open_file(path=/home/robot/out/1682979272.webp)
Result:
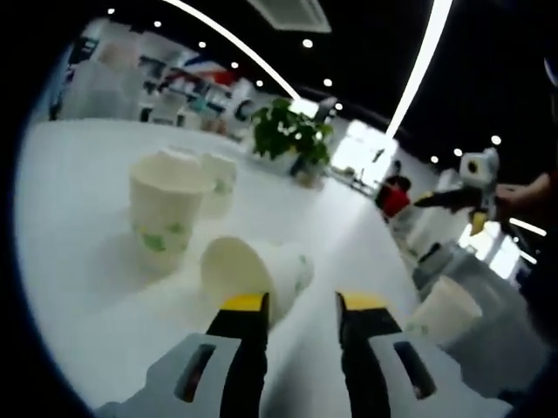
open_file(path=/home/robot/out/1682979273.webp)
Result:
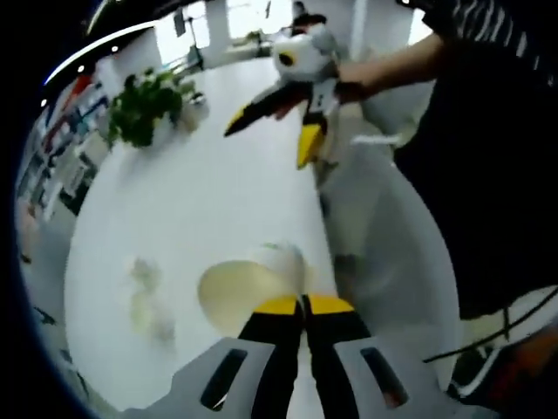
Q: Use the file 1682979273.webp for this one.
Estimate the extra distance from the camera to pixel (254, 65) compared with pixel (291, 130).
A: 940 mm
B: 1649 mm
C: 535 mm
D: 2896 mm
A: C
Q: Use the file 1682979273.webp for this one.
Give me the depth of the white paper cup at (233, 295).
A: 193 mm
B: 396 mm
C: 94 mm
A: C
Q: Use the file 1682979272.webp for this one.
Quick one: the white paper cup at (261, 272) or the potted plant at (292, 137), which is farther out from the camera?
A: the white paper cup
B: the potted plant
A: B
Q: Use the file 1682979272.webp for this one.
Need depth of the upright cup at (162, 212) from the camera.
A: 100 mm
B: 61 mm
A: A
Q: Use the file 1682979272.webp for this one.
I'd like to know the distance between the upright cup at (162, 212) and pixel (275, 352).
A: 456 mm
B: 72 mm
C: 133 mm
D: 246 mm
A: C
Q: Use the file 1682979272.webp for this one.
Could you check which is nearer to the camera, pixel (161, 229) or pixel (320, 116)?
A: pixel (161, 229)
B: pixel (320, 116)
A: A
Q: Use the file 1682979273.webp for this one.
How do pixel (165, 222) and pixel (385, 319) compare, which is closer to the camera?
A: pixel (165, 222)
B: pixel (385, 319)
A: B
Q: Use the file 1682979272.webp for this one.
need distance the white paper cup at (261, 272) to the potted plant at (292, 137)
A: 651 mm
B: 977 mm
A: A
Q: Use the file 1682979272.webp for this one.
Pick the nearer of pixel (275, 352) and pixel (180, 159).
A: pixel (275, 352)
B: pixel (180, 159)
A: A
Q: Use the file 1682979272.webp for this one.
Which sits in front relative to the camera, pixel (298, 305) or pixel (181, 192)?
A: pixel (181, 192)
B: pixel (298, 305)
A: A
